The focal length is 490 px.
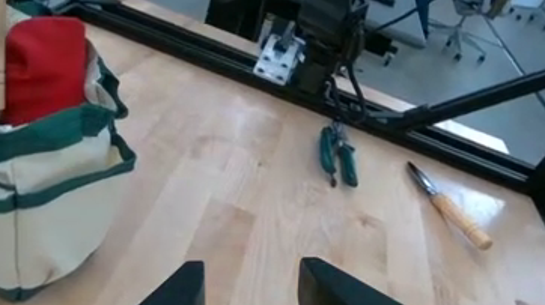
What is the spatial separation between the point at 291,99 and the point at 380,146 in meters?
0.142

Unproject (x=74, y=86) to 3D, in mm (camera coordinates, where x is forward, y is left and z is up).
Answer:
(308, 129, 44)

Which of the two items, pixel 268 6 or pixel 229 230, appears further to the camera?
pixel 268 6

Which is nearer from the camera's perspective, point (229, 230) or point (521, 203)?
point (229, 230)

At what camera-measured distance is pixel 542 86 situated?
69.1 centimetres

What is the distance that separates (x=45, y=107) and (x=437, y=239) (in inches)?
17.60

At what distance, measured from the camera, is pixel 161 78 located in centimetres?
65.1

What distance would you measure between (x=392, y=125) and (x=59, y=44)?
0.531m

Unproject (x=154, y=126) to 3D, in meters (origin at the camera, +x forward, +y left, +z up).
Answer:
(0.549, 0.136, 0.029)

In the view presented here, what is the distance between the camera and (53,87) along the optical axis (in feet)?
0.983

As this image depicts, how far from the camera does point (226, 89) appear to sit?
2.275 ft

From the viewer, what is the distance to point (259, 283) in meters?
0.412

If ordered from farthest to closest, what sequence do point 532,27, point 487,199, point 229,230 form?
point 532,27
point 487,199
point 229,230

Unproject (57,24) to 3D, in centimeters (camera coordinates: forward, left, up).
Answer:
(31.1, 14.1, 8.5)

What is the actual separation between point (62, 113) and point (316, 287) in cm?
21.3

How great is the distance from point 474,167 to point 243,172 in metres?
0.385

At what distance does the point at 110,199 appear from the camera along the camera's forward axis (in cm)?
31.2

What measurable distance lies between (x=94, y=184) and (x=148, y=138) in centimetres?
23.9

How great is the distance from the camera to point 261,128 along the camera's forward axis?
2.083 ft

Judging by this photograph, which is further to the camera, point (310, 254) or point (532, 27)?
point (532, 27)

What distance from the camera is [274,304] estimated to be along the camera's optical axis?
39.9 cm

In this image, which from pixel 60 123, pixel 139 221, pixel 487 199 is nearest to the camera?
pixel 60 123

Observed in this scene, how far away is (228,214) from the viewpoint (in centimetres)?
47.1
